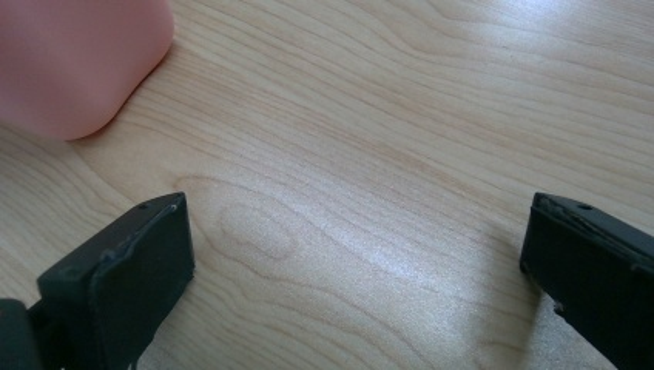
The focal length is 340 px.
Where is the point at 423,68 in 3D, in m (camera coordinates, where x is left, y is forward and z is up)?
(-0.038, 0.130, 0.045)

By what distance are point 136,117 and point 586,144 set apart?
15.8 cm

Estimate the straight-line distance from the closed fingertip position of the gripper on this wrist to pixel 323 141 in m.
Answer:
0.024

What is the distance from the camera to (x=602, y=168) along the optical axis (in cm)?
11.0

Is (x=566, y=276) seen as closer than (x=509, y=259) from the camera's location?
Yes

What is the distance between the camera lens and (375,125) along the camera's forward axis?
0.118 meters

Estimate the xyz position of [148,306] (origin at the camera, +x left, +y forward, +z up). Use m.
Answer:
(0.035, 0.066, -0.024)

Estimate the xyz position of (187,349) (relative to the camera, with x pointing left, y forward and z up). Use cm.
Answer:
(3.6, 8.7, -4.3)

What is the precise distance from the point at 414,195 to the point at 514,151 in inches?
1.55

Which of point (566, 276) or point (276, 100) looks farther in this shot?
point (276, 100)

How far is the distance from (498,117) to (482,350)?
78mm

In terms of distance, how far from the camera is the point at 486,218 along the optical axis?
0.103m

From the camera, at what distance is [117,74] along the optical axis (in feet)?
0.367

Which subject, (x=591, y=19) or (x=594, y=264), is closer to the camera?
(x=594, y=264)

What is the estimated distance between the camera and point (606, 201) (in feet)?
0.345

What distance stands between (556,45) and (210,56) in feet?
0.458

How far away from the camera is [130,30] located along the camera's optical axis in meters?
0.109

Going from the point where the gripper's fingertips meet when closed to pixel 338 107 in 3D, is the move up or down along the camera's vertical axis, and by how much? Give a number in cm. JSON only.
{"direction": "up", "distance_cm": 3.5}

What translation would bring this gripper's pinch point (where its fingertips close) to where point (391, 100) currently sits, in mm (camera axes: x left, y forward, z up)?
(-15, 10, 37)

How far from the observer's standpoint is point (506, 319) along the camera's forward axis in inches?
3.54

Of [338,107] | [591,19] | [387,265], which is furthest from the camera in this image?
[591,19]

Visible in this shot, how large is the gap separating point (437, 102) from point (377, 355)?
8.7 cm

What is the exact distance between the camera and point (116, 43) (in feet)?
0.349

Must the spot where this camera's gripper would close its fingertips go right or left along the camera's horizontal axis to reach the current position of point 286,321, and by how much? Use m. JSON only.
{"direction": "left", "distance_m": 0.020}

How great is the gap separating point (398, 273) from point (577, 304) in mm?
41

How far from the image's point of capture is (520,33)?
0.138 m

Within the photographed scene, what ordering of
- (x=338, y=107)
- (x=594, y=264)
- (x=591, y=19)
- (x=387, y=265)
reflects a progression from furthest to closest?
(x=591, y=19) → (x=338, y=107) → (x=387, y=265) → (x=594, y=264)
